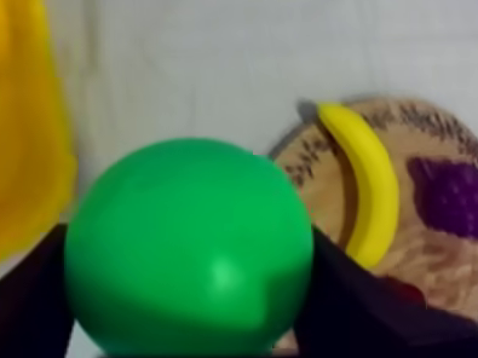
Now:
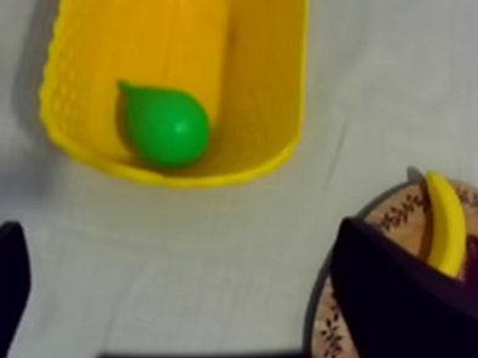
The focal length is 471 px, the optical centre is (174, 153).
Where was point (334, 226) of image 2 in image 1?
hidden
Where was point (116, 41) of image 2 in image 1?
out of view
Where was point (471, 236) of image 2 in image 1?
[414, 159]
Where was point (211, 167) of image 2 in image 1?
[23, 208]
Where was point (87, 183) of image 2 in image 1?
out of view
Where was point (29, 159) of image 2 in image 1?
out of view
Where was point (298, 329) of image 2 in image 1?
hidden
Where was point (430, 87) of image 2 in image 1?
out of view
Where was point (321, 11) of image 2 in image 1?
out of view
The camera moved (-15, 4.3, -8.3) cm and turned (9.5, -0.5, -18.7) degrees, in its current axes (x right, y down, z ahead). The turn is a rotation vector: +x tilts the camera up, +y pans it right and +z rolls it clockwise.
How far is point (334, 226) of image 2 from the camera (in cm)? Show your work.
Match in image 1: hidden, so can't triangulate
Depth ~ 45.6 cm
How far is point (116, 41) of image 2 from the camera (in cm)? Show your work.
Match in image 1: out of view, so can't triangulate
Depth ~ 43.4 cm
